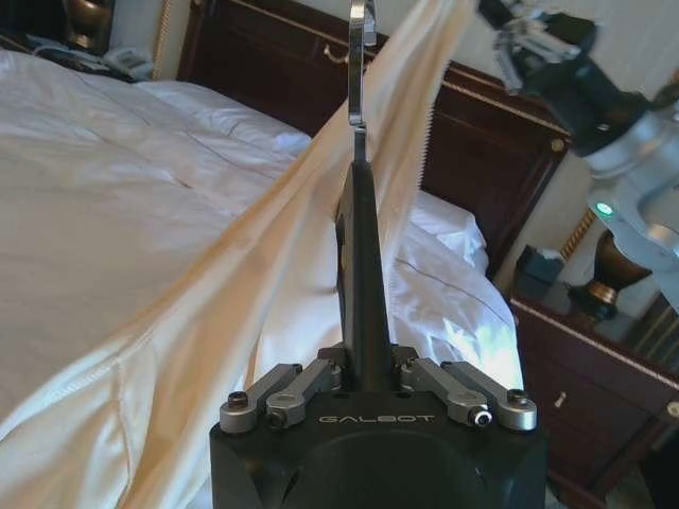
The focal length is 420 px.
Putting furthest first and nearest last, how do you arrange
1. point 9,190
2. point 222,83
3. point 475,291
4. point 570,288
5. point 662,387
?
1. point 222,83
2. point 570,288
3. point 662,387
4. point 475,291
5. point 9,190

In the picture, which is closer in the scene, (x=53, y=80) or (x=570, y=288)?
(x=53, y=80)

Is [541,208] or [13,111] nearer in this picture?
[13,111]

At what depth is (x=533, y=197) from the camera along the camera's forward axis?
1.726m

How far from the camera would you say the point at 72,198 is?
776mm

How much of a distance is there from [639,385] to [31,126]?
1.845 metres

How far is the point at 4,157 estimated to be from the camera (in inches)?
32.86

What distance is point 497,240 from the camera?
71.43 inches

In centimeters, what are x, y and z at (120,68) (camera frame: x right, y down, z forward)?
(-110.6, -95.7, 207.0)

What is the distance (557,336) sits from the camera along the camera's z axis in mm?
1331

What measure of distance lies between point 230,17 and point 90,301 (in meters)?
1.942

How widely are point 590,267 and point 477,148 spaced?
0.681 m

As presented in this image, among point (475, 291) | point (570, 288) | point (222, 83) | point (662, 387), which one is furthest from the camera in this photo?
point (222, 83)

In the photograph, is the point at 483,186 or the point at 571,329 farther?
the point at 483,186

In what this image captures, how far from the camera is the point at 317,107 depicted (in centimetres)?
198.6

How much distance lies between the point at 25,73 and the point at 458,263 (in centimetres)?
147.6

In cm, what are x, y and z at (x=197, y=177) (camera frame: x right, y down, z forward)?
(-36.4, -20.8, 105.4)

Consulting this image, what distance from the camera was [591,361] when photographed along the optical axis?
4.306ft

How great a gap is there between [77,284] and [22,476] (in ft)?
1.061

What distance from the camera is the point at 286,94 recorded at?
6.662 ft

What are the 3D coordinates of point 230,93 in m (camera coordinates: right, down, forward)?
(-0.573, -0.857, 2.148)

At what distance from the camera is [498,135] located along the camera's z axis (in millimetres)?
1718

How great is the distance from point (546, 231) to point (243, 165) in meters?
1.300
